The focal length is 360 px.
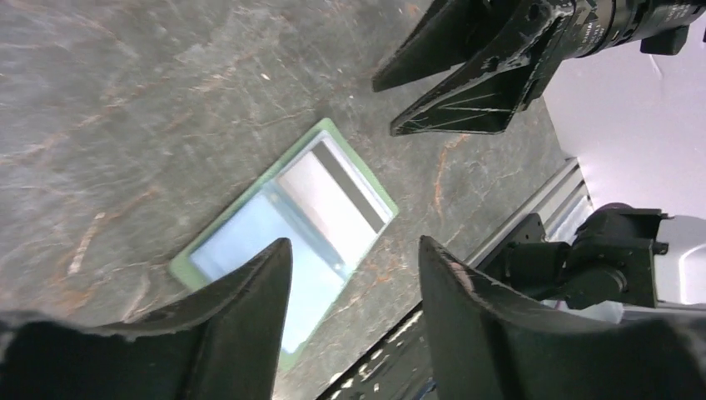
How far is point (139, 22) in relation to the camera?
21.7 cm

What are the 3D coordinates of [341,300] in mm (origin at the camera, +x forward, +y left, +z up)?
(277, 13, -76)

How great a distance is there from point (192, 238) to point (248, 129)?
83 millimetres

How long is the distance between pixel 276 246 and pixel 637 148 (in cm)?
63.0

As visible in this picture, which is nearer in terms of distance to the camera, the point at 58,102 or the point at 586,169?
the point at 58,102

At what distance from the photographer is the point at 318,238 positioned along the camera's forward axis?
0.259 m

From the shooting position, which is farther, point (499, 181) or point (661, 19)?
point (499, 181)

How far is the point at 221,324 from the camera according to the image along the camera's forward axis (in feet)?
0.236

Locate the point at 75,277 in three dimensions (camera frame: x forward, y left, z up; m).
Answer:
(0.181, 0.144, -0.038)

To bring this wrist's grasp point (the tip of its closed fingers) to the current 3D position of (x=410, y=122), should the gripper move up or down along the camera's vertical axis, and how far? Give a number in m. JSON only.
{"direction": "up", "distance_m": 0.072}

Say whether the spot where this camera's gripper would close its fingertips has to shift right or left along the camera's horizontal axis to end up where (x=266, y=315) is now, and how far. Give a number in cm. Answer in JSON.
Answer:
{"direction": "left", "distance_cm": 2.5}

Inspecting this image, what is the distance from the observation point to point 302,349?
25.1cm

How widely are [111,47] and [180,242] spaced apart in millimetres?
119

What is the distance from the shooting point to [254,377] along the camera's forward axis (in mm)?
94

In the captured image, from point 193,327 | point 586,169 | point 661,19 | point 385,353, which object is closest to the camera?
point 193,327

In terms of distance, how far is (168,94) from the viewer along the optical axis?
221 mm

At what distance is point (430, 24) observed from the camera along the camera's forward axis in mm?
238

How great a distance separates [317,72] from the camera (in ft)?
0.970

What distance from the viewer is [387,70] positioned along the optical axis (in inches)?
10.30

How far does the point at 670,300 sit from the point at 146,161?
1.305ft

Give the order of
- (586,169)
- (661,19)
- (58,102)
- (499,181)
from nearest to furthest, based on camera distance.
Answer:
(58,102), (661,19), (499,181), (586,169)

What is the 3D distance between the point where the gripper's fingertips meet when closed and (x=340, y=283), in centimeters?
12.6

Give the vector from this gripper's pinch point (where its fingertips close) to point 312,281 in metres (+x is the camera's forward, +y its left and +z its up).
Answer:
(0.103, 0.030, -0.037)

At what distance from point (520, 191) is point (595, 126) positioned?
0.729ft

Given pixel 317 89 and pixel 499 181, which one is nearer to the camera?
pixel 317 89

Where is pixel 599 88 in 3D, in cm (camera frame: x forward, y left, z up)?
(55.1, -37.1, 17.4)

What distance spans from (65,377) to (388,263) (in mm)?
282
